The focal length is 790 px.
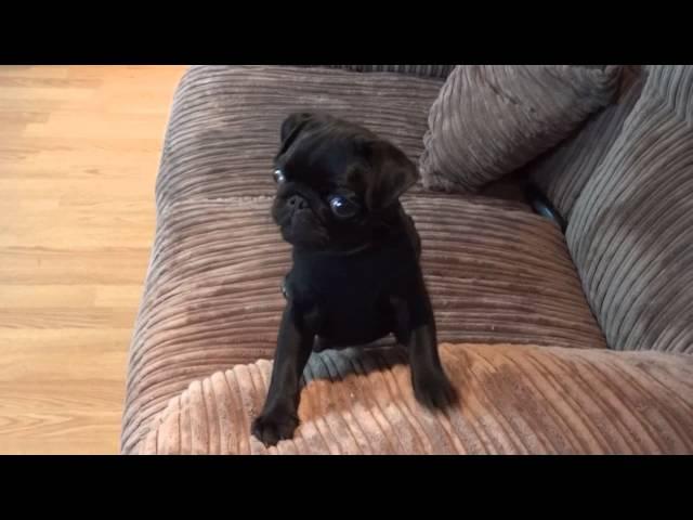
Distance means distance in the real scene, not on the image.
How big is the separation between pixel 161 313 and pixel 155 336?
0.05m

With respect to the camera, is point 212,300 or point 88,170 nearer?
point 212,300

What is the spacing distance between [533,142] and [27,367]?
1264 millimetres

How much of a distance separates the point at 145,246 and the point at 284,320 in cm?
122

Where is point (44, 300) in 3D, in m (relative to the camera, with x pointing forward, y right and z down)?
(2.03, -0.78, 0.10)

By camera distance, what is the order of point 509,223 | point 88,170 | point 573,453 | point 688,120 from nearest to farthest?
point 573,453 → point 688,120 → point 509,223 → point 88,170

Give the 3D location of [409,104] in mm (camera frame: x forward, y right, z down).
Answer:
(1826, 147, -360)

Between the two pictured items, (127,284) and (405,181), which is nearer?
(405,181)

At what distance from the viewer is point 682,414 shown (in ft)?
2.92

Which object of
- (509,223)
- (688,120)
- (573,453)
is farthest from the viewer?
(509,223)

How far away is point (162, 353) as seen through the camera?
1261mm

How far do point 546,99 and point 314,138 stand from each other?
2.12 ft

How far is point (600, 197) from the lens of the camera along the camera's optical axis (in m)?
1.42

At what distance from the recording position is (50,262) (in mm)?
2139

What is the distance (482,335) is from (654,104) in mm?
493

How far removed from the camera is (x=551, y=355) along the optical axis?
3.39 feet

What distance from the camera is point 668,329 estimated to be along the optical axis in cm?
120

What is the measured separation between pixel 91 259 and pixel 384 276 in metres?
1.34

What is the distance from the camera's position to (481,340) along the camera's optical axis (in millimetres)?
1300

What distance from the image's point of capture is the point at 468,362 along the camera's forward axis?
1.04 metres

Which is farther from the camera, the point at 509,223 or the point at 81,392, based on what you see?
the point at 81,392

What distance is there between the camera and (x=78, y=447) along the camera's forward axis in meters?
1.69

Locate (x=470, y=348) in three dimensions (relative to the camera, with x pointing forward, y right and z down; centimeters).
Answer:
(109, 17, 12)
